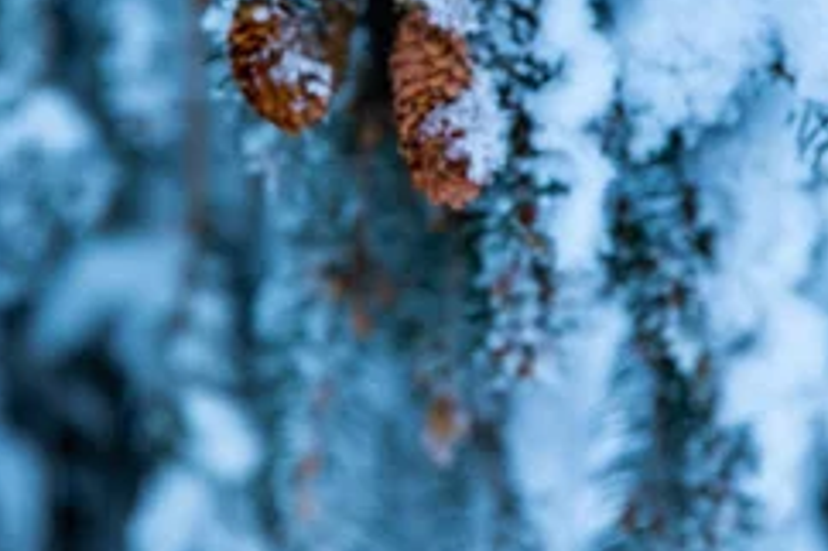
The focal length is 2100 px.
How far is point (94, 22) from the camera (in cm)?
86.9
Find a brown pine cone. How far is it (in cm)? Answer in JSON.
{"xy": [429, 107], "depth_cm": 51.2}
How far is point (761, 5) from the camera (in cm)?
55.1
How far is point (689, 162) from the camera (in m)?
0.575
